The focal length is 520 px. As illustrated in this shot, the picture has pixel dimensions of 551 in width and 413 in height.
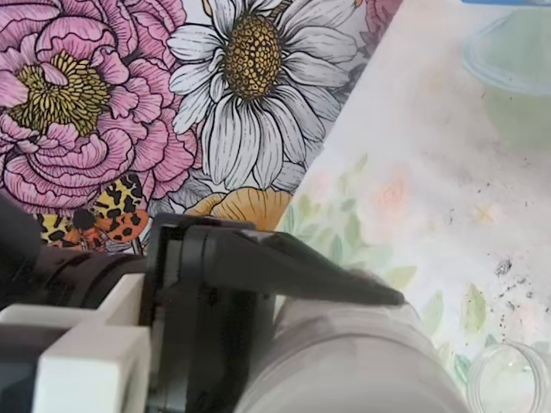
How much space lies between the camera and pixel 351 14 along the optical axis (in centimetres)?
70.5

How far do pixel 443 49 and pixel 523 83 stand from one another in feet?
0.44

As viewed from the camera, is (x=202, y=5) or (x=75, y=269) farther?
(x=202, y=5)

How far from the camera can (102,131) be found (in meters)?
0.67

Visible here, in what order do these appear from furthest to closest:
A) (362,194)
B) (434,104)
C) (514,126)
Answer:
1. (362,194)
2. (434,104)
3. (514,126)

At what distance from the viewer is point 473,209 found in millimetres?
487

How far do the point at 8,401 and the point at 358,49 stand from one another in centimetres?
65.3

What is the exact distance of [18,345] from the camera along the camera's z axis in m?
0.16

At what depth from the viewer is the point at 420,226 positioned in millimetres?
539

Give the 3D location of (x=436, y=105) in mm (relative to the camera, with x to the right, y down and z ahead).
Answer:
(187, -108, 572)

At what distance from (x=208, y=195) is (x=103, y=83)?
181 mm

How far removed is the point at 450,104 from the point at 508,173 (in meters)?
0.12

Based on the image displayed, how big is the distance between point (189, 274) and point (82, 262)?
0.220 ft

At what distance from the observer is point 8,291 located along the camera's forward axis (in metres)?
0.24

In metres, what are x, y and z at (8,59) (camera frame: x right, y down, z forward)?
(-0.259, -0.141, 0.613)

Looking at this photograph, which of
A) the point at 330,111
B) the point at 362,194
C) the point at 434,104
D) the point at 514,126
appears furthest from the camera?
the point at 330,111

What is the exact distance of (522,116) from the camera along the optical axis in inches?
18.48

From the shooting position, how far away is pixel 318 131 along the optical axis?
0.76 meters

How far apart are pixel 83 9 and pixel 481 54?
42.7 cm

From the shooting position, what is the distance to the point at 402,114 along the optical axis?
0.61 meters

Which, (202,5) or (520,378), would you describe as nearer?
(520,378)

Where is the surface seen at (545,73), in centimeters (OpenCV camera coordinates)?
(26.4, -12.3, 46.2)

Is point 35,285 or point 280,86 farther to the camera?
point 280,86
